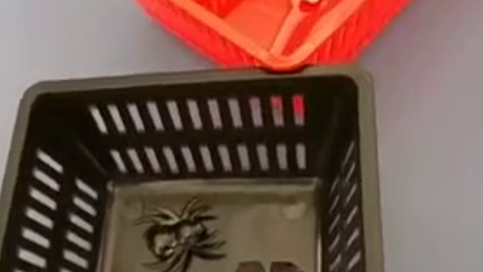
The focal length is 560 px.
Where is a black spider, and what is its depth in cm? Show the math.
Location: (179, 234)
Edges: (147, 247), (216, 231)
Span in the image = √((216 - 147)² + (247 - 231)²) = 71 px
True span ≈ 2.7 cm
Depth = focal length · true span / span in the image = 560 · 2.7 / 71 = 21.3 cm
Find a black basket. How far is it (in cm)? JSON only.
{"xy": [201, 127], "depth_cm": 19.3}
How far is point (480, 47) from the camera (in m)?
0.22
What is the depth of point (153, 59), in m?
0.25
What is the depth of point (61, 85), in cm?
18.6
